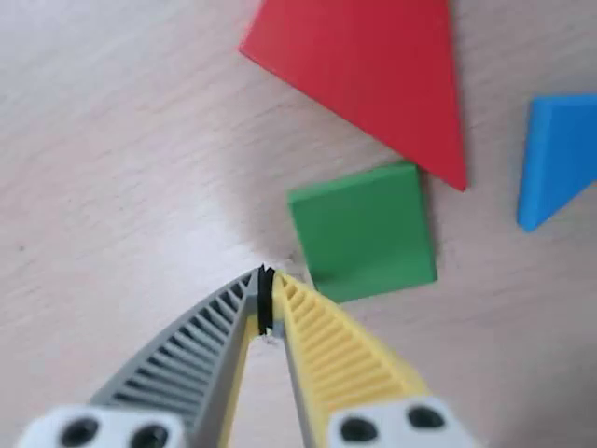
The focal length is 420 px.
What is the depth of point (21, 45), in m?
0.116
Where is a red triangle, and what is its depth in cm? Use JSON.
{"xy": [373, 76], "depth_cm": 10.5}
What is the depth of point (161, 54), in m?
0.114
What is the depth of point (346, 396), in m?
0.083
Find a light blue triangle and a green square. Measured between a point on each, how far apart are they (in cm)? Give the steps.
Light blue triangle: pixel (560, 150), depth ≈ 10.9 cm
Green square: pixel (364, 234), depth ≈ 12.4 cm
Gap across the image ≈ 5.2 cm
Depth gap = 12.4 - 10.9 = 1.5 cm
Straight-line distance = √(gap across the image² + depth gap²) = √(5.2² + 1.5²) = 5.4 cm
